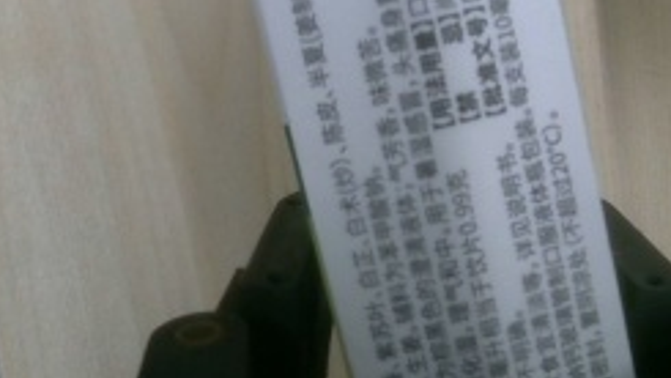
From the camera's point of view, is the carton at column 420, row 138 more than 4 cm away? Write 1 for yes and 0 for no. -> 1
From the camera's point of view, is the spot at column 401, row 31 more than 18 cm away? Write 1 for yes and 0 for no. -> 0
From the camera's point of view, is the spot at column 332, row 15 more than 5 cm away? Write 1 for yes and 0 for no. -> 1
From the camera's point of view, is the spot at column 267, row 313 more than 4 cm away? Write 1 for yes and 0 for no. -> 1
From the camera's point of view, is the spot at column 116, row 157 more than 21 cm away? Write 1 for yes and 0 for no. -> 0
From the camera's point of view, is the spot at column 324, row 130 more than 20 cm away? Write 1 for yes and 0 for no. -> 0
